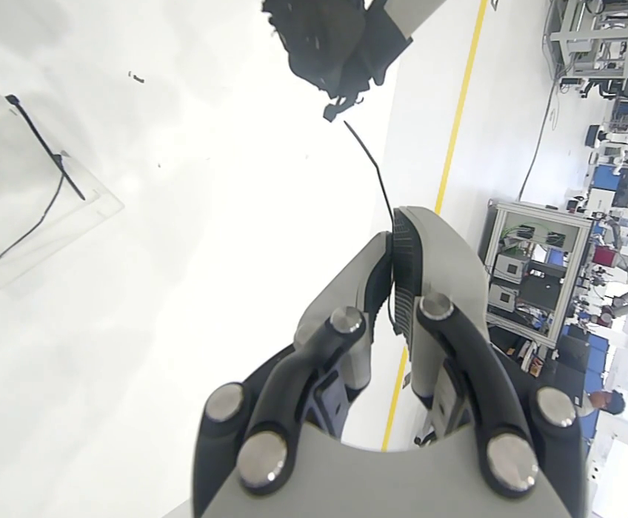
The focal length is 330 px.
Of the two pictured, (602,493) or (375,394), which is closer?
(375,394)

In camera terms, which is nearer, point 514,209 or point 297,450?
point 297,450

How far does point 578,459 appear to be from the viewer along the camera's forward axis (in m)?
0.06

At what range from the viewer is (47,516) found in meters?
0.41

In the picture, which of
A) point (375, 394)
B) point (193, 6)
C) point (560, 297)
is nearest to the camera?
point (193, 6)

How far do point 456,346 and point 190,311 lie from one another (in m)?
0.40

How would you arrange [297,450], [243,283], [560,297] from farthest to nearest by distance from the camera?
[560,297], [243,283], [297,450]

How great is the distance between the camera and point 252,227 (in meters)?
0.45

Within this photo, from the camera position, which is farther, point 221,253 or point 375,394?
point 375,394

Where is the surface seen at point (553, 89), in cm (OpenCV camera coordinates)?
(285.1, -203.9, 322.5)

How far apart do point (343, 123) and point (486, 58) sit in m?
2.33

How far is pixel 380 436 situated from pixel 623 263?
2666mm

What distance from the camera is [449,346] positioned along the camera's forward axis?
0.248 ft

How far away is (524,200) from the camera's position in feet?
11.72

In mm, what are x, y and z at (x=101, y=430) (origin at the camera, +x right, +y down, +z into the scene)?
(-202, 169, 414)

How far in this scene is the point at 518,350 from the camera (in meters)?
2.87

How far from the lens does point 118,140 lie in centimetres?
33.1

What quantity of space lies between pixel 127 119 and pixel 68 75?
46 millimetres

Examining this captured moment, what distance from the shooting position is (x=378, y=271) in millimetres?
106

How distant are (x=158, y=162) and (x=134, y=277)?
11.7 centimetres

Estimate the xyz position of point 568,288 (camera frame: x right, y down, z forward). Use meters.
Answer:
(2.279, 0.287, 2.555)

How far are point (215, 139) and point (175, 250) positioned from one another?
5.00 inches

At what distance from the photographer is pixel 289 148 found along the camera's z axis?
0.45 metres
